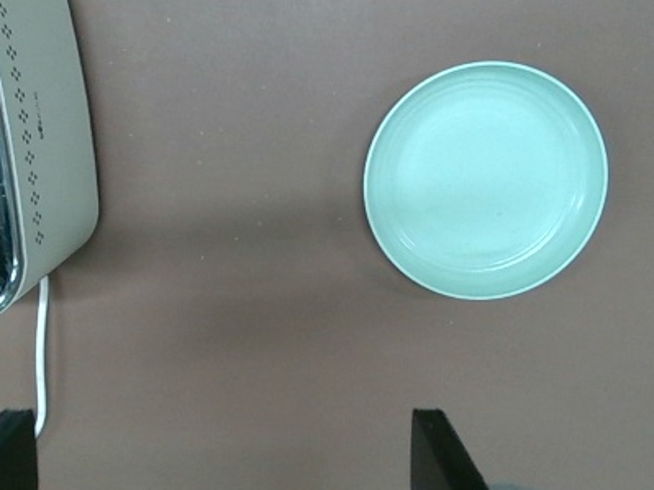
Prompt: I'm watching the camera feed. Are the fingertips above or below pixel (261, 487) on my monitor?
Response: Above.

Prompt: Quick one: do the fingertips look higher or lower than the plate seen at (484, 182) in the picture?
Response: Lower.

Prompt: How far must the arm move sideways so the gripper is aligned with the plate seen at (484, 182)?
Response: 19.5 cm right.

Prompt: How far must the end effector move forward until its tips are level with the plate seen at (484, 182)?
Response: Approximately 37.9 cm.

